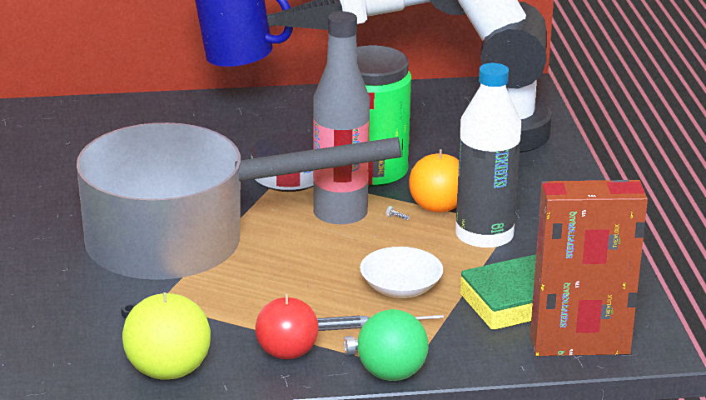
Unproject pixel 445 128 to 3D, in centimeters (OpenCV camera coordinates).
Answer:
(11.1, -8.5, 208.3)

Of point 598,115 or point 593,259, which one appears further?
point 598,115

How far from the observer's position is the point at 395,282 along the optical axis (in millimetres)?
1775

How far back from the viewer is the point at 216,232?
1783 millimetres

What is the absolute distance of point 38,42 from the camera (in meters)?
2.159

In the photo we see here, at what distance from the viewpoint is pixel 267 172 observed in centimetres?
179.9

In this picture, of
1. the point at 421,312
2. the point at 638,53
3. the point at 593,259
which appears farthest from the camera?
the point at 638,53

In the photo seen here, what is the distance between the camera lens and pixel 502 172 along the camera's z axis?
1.803m

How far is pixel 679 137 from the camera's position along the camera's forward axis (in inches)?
154.37

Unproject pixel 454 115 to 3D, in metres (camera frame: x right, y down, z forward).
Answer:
(0.124, -0.103, 2.115)

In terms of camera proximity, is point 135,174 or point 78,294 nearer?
point 78,294

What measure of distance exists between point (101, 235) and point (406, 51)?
0.604 meters

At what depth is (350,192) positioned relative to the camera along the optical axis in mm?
1866

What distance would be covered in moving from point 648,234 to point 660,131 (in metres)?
0.470

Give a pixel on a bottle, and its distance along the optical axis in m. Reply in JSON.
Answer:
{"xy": [489, 162], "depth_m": 1.794}

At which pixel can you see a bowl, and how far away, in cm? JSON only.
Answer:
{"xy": [401, 271], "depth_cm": 179.2}

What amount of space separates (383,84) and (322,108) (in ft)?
0.331

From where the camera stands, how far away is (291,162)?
1794mm

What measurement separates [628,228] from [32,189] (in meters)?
0.700
